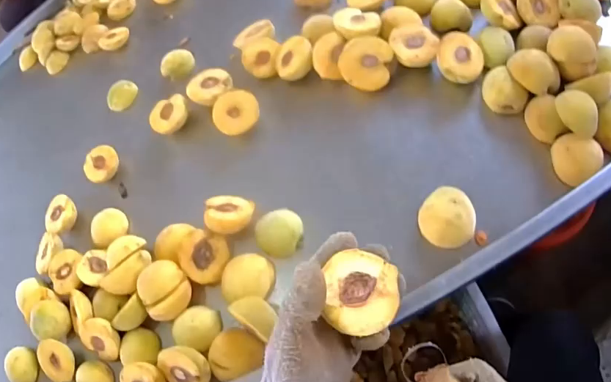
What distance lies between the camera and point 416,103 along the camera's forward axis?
0.602 meters

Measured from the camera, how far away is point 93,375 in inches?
21.47

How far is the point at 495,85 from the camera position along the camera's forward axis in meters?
0.544

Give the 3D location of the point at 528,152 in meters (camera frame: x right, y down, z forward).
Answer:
(0.290, -0.053, 0.537)

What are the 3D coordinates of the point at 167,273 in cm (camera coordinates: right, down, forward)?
(-17.1, 10.2, 54.0)

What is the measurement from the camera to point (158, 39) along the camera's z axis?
2.728 feet

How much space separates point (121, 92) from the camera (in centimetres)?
76.0

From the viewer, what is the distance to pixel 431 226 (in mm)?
498

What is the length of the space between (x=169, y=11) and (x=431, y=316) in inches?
30.95

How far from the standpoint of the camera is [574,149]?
474mm

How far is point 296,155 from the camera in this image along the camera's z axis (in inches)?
24.15

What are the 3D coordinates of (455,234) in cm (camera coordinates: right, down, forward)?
(16.9, 4.7, 48.9)

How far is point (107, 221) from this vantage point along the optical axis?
2.109ft

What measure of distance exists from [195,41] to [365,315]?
62.7 centimetres
